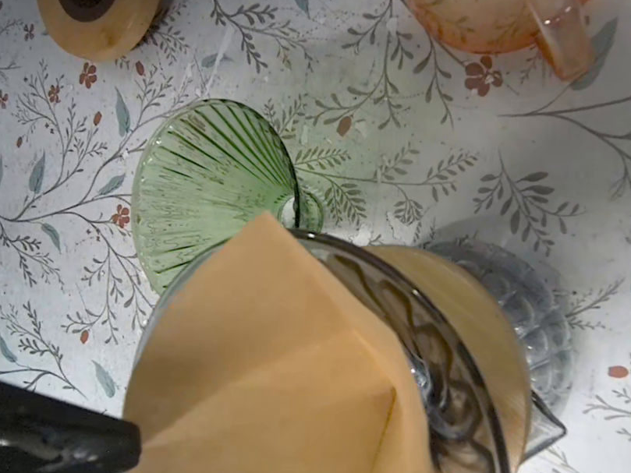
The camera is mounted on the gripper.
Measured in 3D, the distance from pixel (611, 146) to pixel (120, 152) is 31 cm.
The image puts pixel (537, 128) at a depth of 25 cm.
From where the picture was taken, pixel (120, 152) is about 39 cm away.
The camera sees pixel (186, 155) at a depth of 27 cm.
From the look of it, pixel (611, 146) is 23 cm from the camera.
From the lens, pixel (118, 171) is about 39 cm away.
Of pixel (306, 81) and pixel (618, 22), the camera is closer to pixel (618, 22).
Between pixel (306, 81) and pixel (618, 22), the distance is 17 cm.
